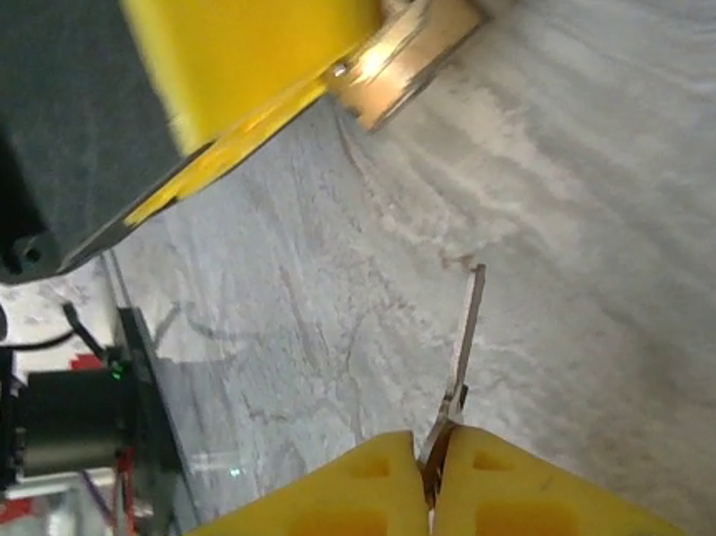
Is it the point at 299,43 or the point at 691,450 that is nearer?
the point at 691,450

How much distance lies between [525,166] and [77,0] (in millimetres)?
75

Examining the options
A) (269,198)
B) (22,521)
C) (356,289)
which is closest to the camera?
(356,289)

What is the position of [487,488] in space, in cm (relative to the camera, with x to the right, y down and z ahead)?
(1.5, 2.5, 7.5)

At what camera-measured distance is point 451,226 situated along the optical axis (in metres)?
0.131

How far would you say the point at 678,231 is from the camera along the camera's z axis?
82 millimetres

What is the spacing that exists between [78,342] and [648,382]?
1.635 ft

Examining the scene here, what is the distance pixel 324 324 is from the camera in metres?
0.186

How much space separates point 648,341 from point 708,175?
0.024 metres

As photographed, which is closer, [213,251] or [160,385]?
[213,251]

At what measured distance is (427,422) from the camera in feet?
0.452

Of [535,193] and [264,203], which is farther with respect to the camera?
[264,203]

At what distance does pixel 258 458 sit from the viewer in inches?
9.26

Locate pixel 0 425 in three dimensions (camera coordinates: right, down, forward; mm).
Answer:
(-194, 85, 380)

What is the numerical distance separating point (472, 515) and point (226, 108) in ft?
0.217

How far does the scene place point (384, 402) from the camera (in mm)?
154

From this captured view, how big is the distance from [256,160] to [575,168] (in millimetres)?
166

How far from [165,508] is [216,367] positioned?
117 mm

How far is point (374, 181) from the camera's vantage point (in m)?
0.160

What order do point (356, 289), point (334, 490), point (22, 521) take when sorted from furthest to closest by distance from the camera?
point (22, 521)
point (356, 289)
point (334, 490)

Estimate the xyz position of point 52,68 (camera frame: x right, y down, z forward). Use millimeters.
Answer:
(-47, -31, 103)

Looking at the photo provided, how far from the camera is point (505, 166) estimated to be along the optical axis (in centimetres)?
11.5

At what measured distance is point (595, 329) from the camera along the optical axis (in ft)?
0.313
